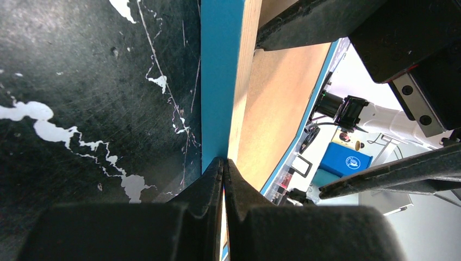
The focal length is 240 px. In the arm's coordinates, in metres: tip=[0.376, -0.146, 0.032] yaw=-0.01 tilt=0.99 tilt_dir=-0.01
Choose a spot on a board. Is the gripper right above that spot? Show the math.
Board: at (101, 137)
Going straight down, the gripper lands at: (202, 149)
Gap right in the picture ~ -0.049 m
Gap up in the picture ~ 0.064 m
Picture right, in the arm's axes = (cos(yaw), sin(yaw)) = (cos(-0.01), sin(-0.01)) = (1.000, -0.010)
Picture up, in the arm's axes = (-sin(yaw), cos(yaw)) = (0.010, 1.000)
Move = gap right * picture right + gap up * picture up = -0.049 * (1.000, -0.010) + 0.064 * (0.010, 1.000) = (-0.048, 0.064) m
New position = tip + move = (0.376, -0.146) + (-0.048, 0.064) = (0.328, -0.082) m
Length of the move = sqrt((-0.048)**2 + 0.064**2) = 0.080 m
Lined up (within 0.02 m)? 0.080 >= 0.02, so no
